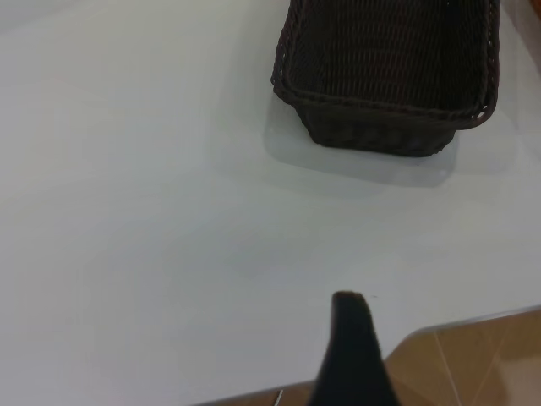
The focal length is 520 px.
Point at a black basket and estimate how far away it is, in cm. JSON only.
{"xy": [380, 76], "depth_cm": 58.4}
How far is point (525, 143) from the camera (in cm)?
55.3
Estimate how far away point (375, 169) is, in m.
0.542
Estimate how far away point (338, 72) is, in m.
0.589
